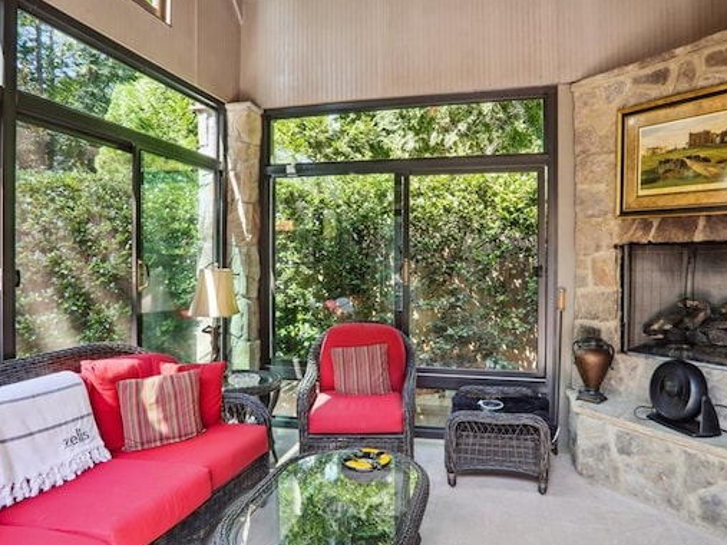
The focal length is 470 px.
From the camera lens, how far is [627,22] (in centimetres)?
337

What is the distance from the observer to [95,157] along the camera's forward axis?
292cm

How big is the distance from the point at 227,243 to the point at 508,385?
270 centimetres

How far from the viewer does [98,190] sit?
294 cm

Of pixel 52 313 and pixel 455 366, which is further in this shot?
pixel 455 366

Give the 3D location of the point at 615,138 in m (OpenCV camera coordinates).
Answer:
(1.80, -0.96, 3.26)

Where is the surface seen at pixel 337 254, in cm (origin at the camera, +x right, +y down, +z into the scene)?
(-23, -16, 416)

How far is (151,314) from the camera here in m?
3.38

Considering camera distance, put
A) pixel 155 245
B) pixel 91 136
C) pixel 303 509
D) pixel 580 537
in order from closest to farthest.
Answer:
pixel 303 509, pixel 580 537, pixel 91 136, pixel 155 245

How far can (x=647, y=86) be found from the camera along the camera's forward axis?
310cm

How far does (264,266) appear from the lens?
14.3 ft

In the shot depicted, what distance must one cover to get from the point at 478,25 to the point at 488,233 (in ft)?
5.48

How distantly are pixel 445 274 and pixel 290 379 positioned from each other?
66.9 inches

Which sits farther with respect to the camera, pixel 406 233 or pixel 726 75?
pixel 406 233

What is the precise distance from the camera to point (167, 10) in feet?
11.2

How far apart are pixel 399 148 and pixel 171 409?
8.71 ft

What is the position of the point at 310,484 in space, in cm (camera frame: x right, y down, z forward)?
(-23, 94, 211)

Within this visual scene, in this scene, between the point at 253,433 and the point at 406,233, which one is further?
the point at 406,233

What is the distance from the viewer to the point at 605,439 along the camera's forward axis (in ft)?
9.60

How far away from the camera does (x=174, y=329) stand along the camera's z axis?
11.9 feet

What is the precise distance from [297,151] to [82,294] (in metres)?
2.15

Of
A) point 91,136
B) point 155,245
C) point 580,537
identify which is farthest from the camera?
point 155,245

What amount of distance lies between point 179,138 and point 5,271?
1732mm
